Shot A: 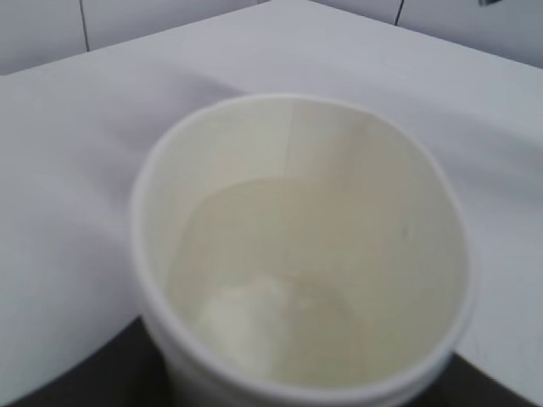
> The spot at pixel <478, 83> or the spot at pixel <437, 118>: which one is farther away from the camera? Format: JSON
{"value": "spot at pixel <478, 83>"}
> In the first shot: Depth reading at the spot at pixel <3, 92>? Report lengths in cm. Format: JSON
{"value_cm": 31.6}
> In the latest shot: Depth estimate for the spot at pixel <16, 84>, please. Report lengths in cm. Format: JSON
{"value_cm": 32.8}
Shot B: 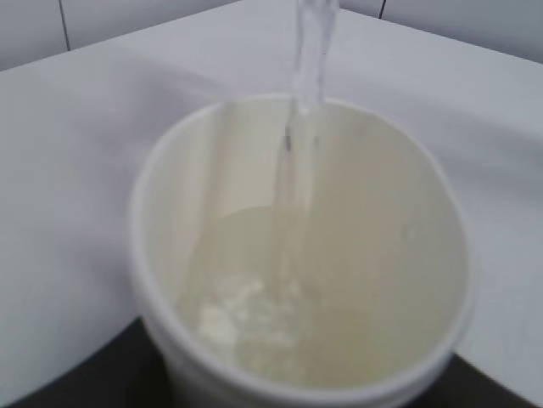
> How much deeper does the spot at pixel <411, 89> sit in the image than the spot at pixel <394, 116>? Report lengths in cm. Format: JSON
{"value_cm": 5.5}
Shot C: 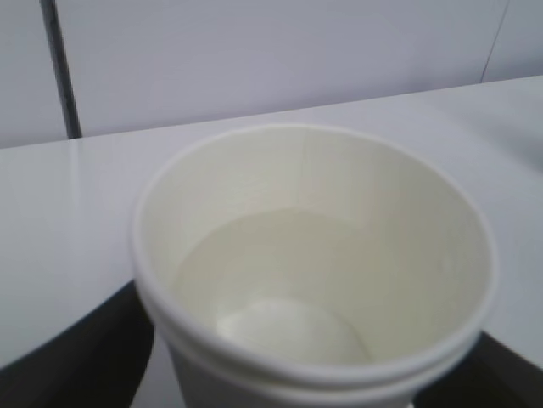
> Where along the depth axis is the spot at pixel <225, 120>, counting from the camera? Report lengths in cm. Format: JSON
{"value_cm": 31.5}
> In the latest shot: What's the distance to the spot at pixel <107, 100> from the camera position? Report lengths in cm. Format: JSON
{"value_cm": 27.7}
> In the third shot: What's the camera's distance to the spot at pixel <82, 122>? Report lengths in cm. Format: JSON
{"value_cm": 27.8}
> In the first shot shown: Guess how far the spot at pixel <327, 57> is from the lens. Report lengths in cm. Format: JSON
{"value_cm": 47.1}
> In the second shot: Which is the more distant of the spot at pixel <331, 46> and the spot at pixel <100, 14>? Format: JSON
{"value": "spot at pixel <331, 46>"}
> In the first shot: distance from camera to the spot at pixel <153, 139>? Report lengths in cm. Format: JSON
{"value_cm": 29.1}
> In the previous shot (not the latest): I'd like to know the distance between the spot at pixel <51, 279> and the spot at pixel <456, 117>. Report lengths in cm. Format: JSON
{"value_cm": 34.4}
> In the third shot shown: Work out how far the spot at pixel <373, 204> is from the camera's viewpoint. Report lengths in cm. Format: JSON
{"value_cm": 11.7}
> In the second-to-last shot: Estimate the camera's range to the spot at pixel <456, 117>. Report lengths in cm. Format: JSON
{"value_cm": 38.0}
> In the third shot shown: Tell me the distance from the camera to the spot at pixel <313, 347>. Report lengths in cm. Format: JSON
{"value_cm": 14.3}
